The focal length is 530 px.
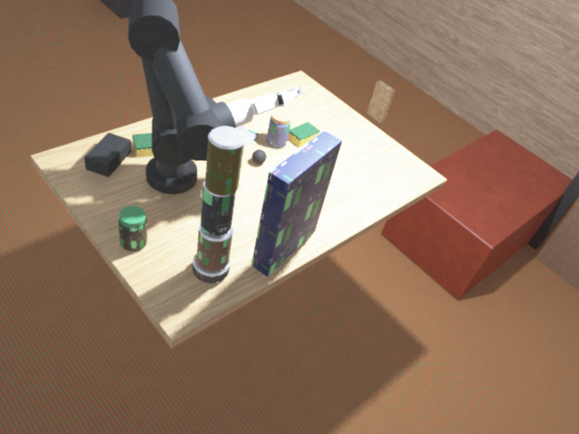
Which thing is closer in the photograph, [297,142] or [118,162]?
[118,162]

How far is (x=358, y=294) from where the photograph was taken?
246.9cm

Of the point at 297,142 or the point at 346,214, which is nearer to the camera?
the point at 346,214

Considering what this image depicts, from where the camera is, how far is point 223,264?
46.25 inches

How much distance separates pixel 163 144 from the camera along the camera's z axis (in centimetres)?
126.9

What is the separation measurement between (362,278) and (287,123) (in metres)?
1.211

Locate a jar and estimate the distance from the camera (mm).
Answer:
(279, 128), 1531 mm

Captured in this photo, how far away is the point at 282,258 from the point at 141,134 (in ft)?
1.812

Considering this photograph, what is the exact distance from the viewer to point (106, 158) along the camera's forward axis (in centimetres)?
136.9

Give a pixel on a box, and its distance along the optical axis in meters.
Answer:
(294, 201), 1.118 meters

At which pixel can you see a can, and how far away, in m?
(216, 212), 1.059 m

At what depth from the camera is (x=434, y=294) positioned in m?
2.548

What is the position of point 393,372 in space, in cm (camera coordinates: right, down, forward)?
(43.4, 64.8, 221.2)

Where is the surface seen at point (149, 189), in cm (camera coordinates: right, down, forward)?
(-36.2, -7.1, 137.9)

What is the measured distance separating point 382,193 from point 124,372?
121.0cm

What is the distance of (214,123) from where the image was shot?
1142 millimetres

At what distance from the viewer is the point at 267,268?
1225mm

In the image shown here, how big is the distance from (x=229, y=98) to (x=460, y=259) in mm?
1333

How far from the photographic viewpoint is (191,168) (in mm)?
1410

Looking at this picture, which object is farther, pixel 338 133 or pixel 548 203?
pixel 548 203
